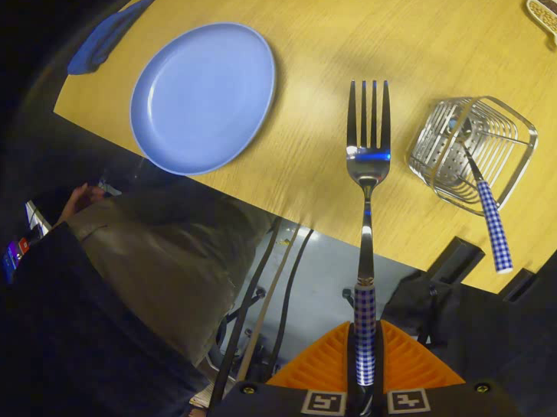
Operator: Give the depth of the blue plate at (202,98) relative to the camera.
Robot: 27.7 cm.
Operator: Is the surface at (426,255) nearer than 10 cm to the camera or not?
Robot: No.
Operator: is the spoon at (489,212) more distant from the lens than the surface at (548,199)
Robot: No.
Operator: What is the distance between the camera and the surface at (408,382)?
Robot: 6.1 cm.
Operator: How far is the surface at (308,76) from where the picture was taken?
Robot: 24.4 cm.
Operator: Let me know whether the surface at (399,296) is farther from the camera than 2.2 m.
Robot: No.
